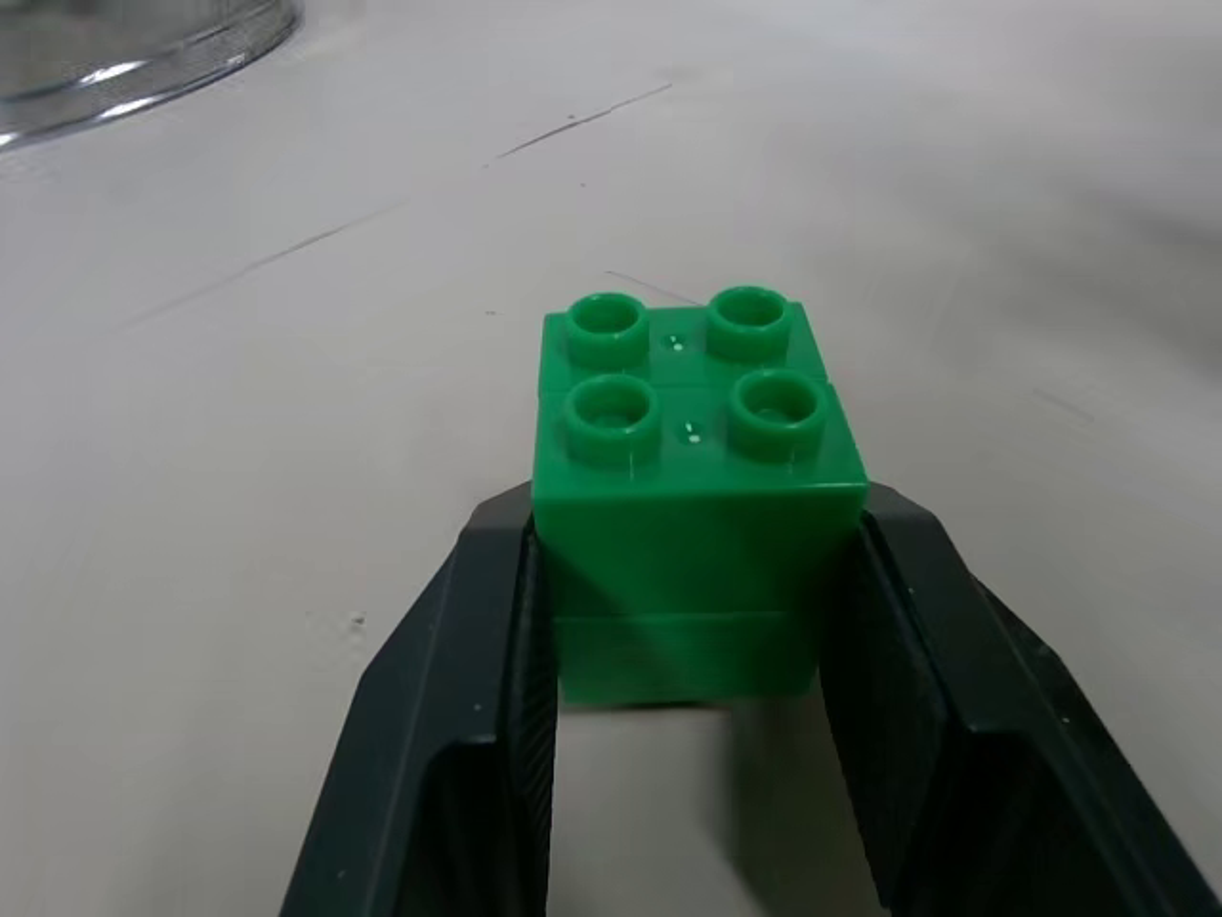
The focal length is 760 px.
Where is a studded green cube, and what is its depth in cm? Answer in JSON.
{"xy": [701, 476], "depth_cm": 7.3}
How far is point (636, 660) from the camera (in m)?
0.091
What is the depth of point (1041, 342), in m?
0.142
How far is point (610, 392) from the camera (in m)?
0.080
